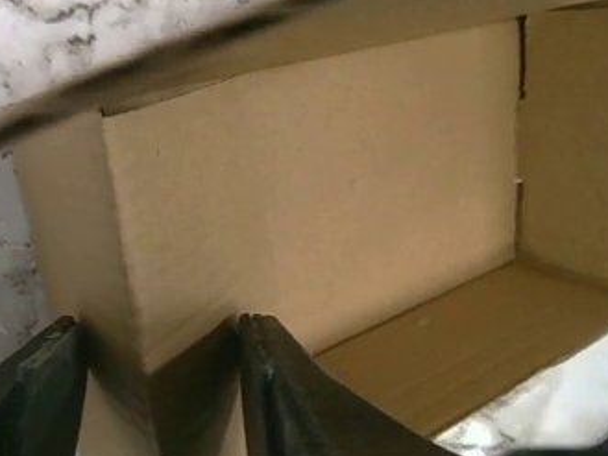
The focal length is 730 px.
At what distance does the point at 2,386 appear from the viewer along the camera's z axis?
0.096m

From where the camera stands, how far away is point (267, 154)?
0.191 m

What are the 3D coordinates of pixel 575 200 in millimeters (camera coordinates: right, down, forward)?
(90, -9, 257)

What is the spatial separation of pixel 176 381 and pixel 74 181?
4.1 centimetres

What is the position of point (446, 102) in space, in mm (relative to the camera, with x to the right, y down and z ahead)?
(44, -40, 240)

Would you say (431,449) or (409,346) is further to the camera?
(409,346)

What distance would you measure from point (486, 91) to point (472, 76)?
10 mm

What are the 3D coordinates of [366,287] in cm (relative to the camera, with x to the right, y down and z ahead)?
(1.8, 1.8, 22.4)

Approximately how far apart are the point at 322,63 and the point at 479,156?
0.079 m

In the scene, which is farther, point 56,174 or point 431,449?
point 56,174

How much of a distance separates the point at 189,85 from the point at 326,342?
0.112 metres

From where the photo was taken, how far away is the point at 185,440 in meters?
0.136

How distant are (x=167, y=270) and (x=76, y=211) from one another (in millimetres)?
21

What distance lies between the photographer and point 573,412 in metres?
0.332

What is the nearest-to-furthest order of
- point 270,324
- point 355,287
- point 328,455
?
point 328,455, point 270,324, point 355,287

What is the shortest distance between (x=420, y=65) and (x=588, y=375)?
180mm

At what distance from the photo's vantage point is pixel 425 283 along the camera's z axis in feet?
0.801

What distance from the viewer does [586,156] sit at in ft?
0.825

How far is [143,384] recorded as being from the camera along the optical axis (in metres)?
0.127

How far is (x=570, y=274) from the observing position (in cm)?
26.3

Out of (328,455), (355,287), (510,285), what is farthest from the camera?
(510,285)

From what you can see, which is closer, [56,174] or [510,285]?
[56,174]

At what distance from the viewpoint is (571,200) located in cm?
25.9
